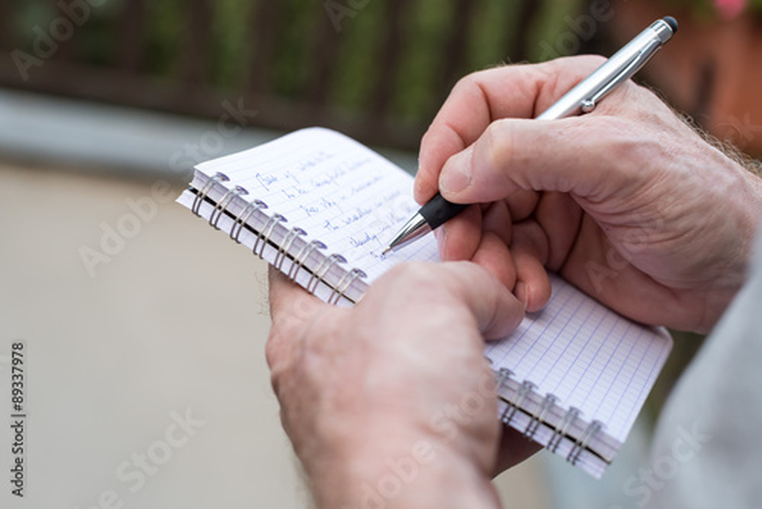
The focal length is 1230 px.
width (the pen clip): 3 millimeters
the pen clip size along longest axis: 35 millimeters
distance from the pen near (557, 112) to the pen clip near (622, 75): 26 millimeters
